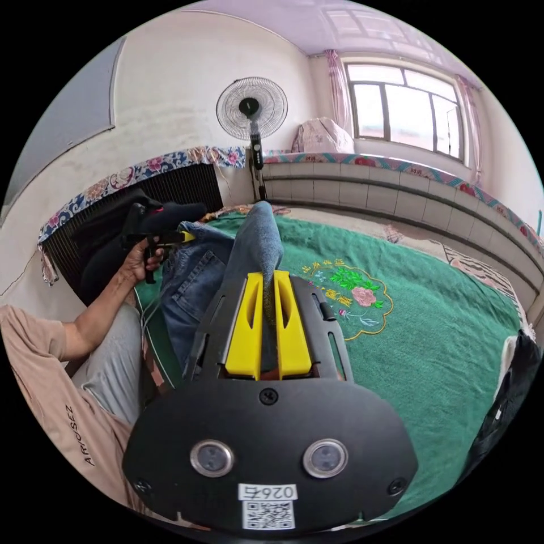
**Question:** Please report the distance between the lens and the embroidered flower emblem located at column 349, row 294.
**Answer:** Roughly 54.2 centimetres from the viewpoint.

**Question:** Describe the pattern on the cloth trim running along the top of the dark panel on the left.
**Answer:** The trim has a floral pattern in blue, white and red.

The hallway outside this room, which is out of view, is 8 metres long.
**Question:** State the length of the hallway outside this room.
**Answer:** 8 metres

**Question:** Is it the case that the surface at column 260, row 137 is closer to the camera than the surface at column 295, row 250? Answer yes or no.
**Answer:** No.

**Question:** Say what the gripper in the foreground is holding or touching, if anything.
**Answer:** The gripper is holding part of a pair of blue denim jeans between its yellow jaws.

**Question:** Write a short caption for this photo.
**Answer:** Handling jeans on a bed with grippers

